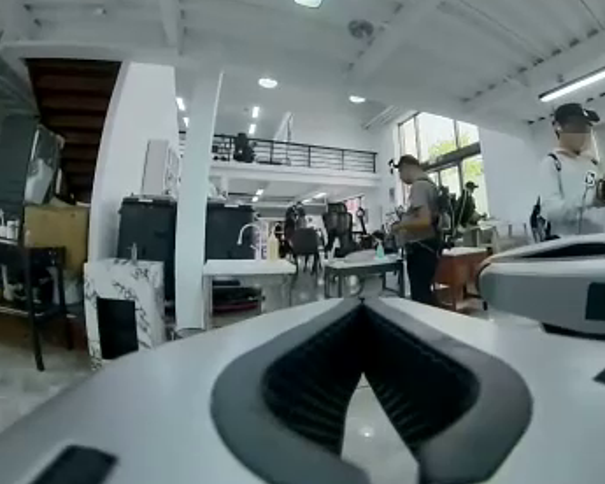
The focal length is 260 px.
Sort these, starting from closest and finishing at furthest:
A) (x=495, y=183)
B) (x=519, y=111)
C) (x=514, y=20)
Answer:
1. (x=514, y=20)
2. (x=519, y=111)
3. (x=495, y=183)

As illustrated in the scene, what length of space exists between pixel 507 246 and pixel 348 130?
3781 millimetres

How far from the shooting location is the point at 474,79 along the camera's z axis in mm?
2350

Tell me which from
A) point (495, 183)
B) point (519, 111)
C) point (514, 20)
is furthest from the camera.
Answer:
point (495, 183)

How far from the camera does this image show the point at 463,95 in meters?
2.75

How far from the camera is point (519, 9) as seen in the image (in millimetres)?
1148

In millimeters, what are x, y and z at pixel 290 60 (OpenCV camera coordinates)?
(-194, -1801, 2286)

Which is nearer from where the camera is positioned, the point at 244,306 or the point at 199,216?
the point at 199,216

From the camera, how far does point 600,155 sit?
240.8cm

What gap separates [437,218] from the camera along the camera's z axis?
6.196ft

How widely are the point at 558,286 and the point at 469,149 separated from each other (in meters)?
5.36

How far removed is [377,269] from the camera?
2359mm

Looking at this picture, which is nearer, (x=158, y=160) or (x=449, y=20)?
(x=449, y=20)

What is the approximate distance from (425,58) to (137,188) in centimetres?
362.2

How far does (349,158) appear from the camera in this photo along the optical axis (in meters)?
4.84

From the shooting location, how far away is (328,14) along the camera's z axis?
1.68 m

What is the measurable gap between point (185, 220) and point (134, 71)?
1688 millimetres

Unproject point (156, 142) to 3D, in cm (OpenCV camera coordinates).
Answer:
(-194.4, -118.0, 319.5)

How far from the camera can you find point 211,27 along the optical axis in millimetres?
1905

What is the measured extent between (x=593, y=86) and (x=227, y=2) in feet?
15.47

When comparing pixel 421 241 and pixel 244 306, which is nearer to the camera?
pixel 421 241

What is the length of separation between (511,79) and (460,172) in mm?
2594

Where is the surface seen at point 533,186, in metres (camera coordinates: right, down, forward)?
(4.078, -0.767, 3.548)
